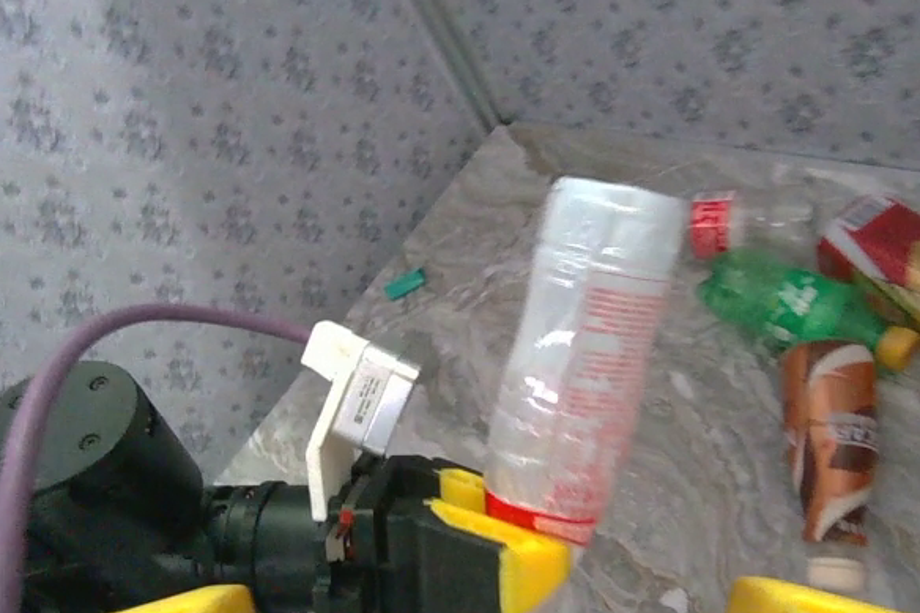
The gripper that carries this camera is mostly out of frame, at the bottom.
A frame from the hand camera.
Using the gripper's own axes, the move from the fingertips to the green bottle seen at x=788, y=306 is 8.9 in to the right, 2.9 in down and 14.3 in forward.
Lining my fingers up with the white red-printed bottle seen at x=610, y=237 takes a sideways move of 1.8 in to the right.
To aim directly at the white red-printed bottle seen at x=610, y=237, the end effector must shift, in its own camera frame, up.
